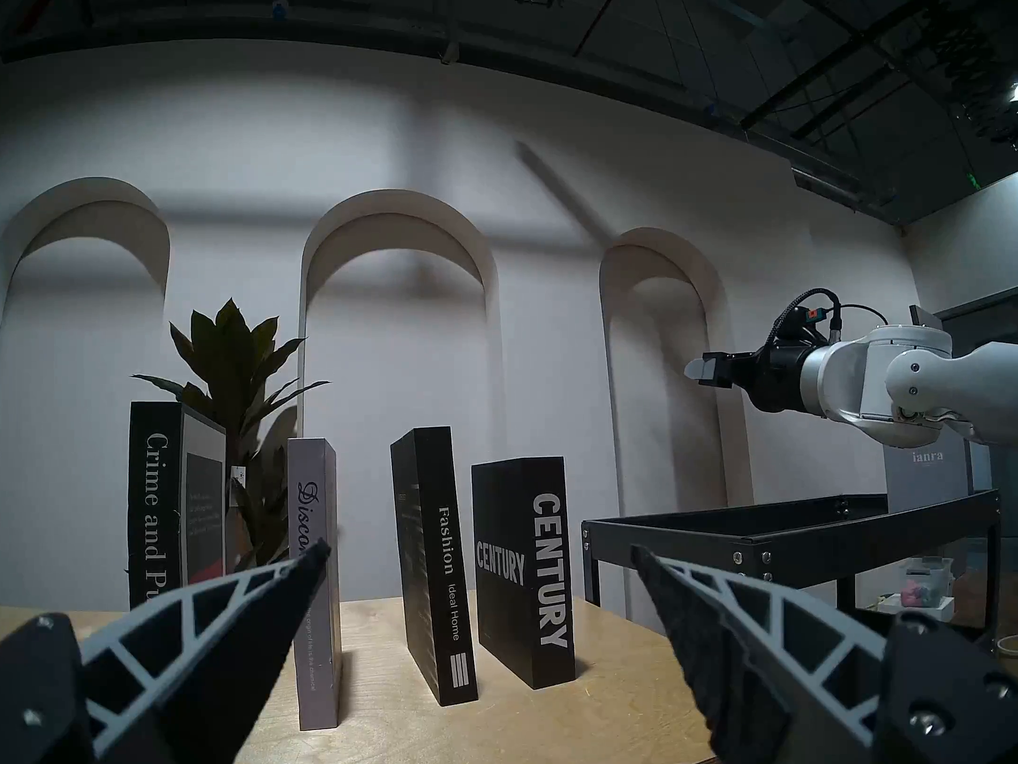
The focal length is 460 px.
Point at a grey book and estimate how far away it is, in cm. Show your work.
Location: (308, 454)
Endpoints: (310, 438), (318, 728)
Size in pixels = sqrt((318 - 310)^2 + (728 - 438)^2) = 290 px
Actual size ≈ 23.8 cm
Distance from the camera = focal length * actual size / size in pixels = 460 * 23.8 / 290 = 37.8 cm
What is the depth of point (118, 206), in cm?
166.4
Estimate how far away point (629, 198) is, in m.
2.21
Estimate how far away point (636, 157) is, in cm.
227.1
